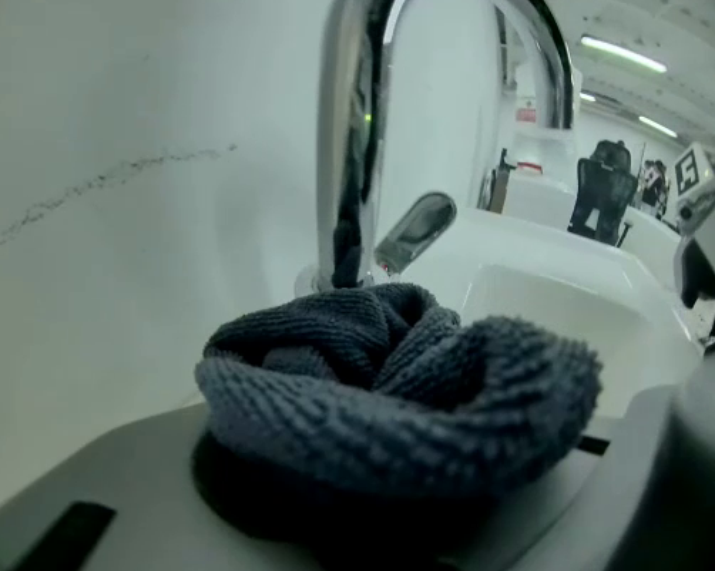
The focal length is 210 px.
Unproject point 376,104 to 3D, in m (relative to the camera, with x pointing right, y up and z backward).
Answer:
(0.007, 0.055, -0.053)

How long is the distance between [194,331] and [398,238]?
150mm

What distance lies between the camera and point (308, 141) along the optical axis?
12.4 centimetres

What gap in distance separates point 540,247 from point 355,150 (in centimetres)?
48.8

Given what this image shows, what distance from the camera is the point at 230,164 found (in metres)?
0.09

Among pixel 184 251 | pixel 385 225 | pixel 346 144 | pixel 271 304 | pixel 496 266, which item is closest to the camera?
pixel 346 144

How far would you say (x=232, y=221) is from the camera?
0.10 metres

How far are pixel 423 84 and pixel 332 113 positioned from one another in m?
0.32

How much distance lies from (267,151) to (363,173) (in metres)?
0.07

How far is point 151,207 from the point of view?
0.07 m

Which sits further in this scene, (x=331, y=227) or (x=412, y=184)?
(x=412, y=184)

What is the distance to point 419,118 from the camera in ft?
0.82

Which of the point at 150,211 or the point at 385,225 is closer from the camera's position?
the point at 150,211

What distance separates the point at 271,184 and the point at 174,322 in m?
0.10

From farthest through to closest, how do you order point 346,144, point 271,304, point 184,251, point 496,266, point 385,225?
point 496,266 → point 385,225 → point 271,304 → point 184,251 → point 346,144

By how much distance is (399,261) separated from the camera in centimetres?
16.9

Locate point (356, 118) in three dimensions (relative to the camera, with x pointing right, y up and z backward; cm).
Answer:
(0.0, 5.0, -5.4)

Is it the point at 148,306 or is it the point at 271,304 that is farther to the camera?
the point at 271,304

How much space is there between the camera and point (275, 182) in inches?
4.61

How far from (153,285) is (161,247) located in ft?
0.06

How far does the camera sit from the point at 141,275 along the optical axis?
72 millimetres

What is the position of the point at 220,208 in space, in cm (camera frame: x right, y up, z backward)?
(-7.1, 4.0, -9.5)

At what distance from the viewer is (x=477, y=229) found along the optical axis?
41.7cm
